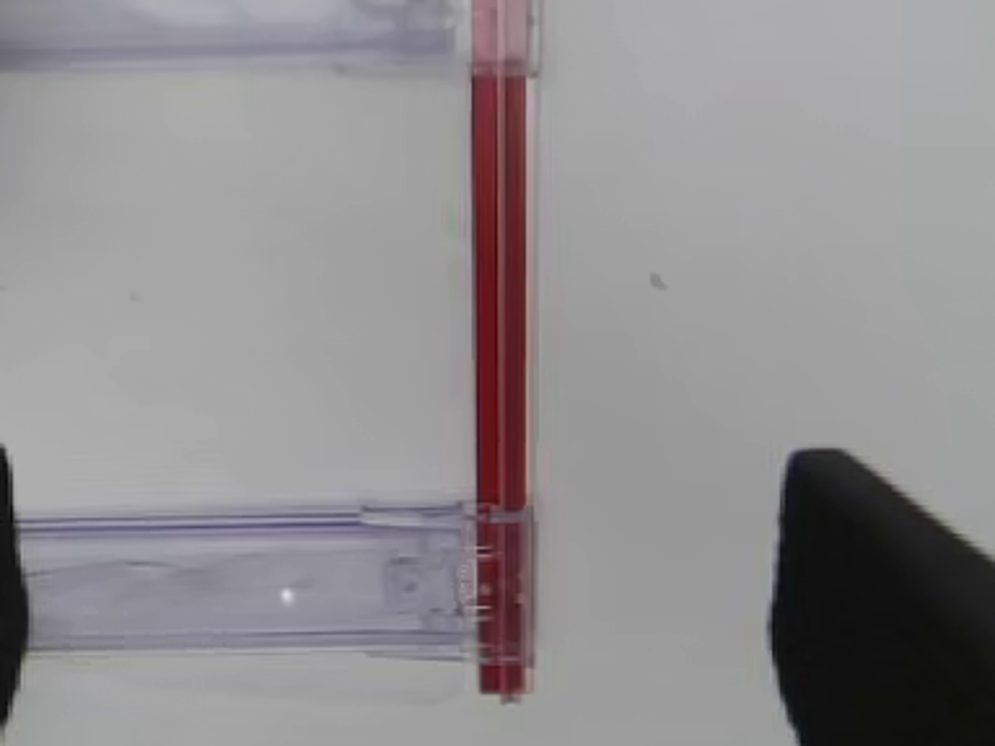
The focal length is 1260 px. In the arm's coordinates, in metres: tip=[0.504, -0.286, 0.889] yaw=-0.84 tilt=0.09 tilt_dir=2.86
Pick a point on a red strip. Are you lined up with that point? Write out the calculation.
Red strip: at (496, 133)
Spot straight below the gripper: (449, 100)
Error right in the picture ~ 0.010 m
Error up in the picture ~ -0.006 m
Picture right, in the arm's axes = (cos(yaw), sin(yaw)) = (cos(-0.84), sin(-0.84)) = (0.667, -0.745)
Picture up, in the arm's axes = (-sin(yaw), cos(yaw)) = (0.745, 0.667)
Move = error right * picture right + error up * picture up = 0.010 * (0.667, -0.745) + (-0.006) * (0.745, 0.667) = (0.002, -0.011) m
Goal = tip + move = (0.504, -0.286) + (0.002, -0.011) = (0.506, -0.297) m
Length of the move = sqrt(0.002**2 + (-0.011)**2) = 0.011 m
Lined up (within 0.02 m)? 0.011 < 0.02, so yes
